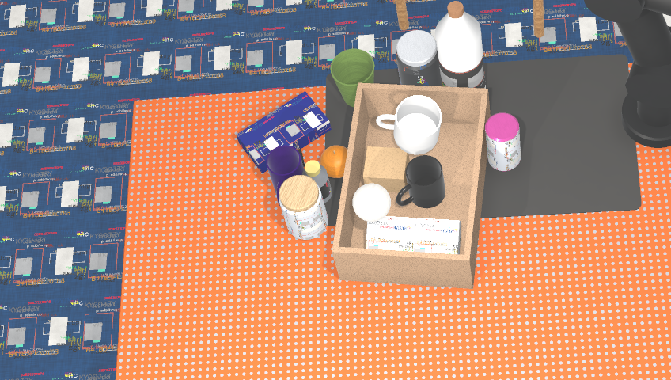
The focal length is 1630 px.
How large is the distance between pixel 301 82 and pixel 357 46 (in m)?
0.19

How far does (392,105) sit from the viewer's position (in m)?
3.29

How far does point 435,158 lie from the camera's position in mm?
3178

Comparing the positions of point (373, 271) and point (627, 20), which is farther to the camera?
point (373, 271)

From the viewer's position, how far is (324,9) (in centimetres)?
466.8

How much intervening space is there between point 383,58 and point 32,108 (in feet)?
3.30

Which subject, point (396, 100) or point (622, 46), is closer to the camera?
point (396, 100)

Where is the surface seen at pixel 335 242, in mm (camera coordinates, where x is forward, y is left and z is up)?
(3079, 1, -99)

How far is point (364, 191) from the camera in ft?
10.15

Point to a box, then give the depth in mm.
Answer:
(284, 129), 3315 mm

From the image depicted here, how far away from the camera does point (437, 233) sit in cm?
312.3

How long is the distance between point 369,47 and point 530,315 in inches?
64.95

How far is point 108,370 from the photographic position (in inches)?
164.90

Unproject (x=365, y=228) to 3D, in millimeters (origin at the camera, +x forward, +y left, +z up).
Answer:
(3219, -59, -76)

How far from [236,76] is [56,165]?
0.56 m

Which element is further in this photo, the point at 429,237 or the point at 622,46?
the point at 622,46

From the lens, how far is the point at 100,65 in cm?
467.1

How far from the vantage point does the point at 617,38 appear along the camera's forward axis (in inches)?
176.77

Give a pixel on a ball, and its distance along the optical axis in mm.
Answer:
(371, 202), 3085 mm
